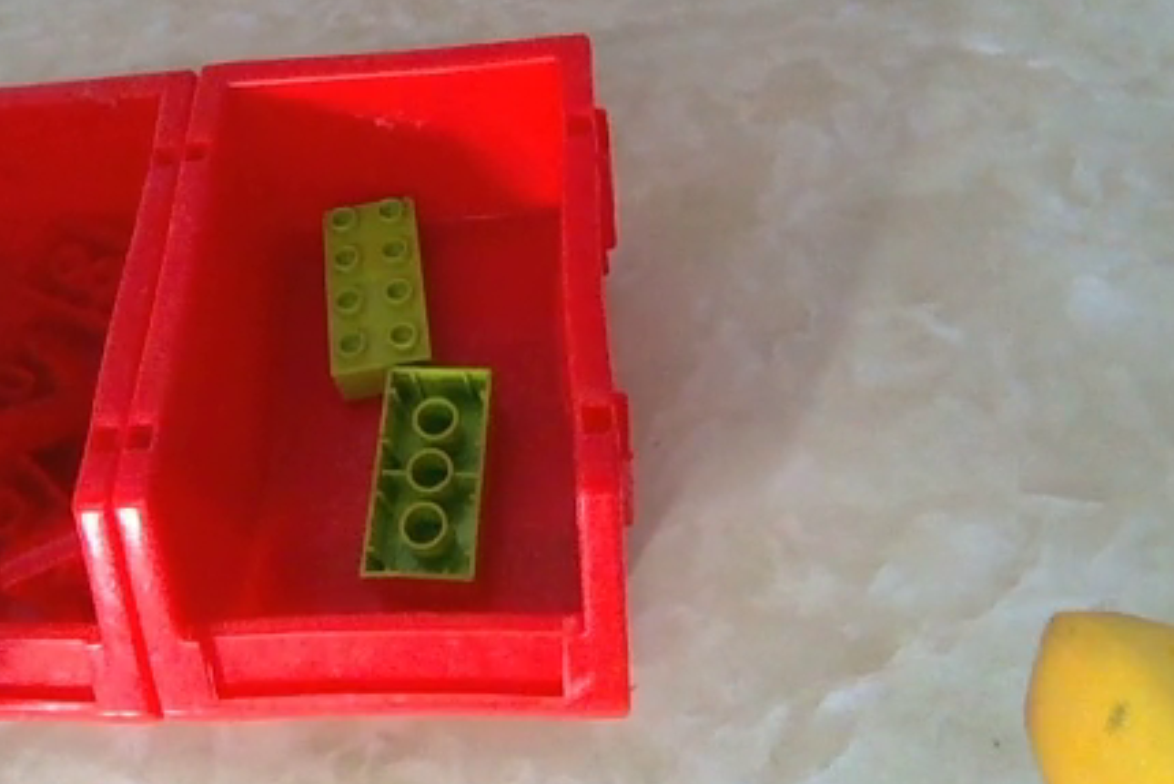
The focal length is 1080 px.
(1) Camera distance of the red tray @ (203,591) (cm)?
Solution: Approximately 27.8 cm.
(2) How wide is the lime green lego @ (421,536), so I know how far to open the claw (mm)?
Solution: Approximately 31 mm.
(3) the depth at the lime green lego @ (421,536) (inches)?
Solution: Approximately 12.0 in.
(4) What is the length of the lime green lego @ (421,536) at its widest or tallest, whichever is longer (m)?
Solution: Approximately 0.061 m.
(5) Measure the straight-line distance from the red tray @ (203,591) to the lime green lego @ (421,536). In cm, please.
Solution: Approximately 6.1 cm.
